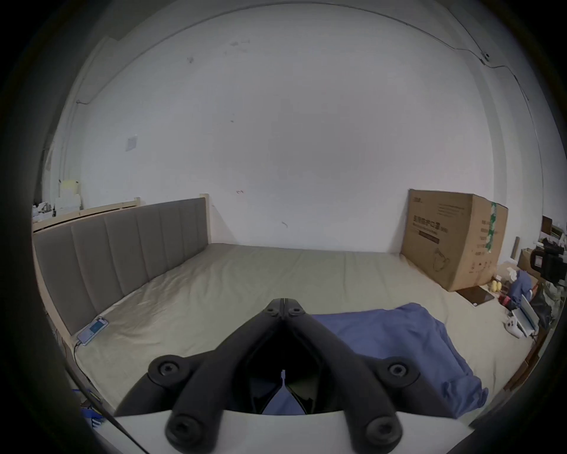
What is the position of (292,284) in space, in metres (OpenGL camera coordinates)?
(0.039, -0.251, -0.716)

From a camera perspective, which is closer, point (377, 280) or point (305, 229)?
point (377, 280)

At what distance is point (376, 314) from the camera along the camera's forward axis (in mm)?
476

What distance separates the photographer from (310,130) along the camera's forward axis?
1012 millimetres

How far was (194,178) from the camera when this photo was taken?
1.177 metres

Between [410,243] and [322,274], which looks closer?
[322,274]

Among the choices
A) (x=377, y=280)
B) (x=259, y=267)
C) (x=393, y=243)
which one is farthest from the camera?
(x=393, y=243)

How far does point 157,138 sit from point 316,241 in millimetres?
1698

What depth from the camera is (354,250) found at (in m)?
1.157

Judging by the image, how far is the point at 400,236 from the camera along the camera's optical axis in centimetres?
109.0

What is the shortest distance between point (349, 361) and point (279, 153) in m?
1.172

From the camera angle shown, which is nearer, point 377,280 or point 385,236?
point 377,280

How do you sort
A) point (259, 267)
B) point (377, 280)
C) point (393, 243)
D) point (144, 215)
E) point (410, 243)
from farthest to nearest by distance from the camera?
point (393, 243) → point (410, 243) → point (259, 267) → point (377, 280) → point (144, 215)

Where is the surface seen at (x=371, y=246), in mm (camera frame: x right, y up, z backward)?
(657, -144, -1136)

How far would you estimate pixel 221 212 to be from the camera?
1.214 m

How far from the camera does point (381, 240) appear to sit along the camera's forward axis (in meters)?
1.117

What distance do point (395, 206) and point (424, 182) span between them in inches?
13.51

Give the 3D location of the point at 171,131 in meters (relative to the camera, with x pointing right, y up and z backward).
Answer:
(-0.999, 0.847, -1.103)

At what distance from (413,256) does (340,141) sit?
94.5cm

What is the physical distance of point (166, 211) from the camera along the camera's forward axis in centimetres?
74.3

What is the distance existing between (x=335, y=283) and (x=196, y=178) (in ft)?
3.992

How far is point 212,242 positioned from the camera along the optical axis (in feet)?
4.194

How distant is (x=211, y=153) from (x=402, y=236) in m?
1.600
